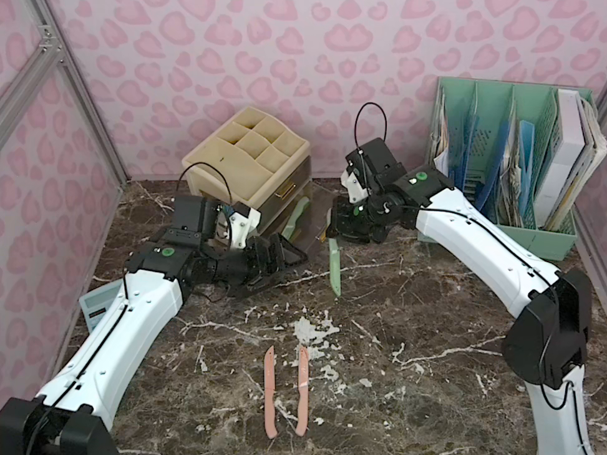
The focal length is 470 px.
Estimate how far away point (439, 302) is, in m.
1.00
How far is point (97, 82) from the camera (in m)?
1.05
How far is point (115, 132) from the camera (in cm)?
116.8
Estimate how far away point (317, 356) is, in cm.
92.3
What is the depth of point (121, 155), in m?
1.23
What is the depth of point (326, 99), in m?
1.11
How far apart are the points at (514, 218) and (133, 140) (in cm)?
93.4
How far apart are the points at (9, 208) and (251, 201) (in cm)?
45.0
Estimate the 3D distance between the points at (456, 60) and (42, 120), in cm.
88.1
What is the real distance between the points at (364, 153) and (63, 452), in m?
0.50
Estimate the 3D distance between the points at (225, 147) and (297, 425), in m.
0.53
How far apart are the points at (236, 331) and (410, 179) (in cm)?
52.0
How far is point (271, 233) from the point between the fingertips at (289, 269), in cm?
9.8
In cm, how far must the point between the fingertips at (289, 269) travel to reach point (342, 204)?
14.2
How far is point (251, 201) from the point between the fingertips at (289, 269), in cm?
14.8
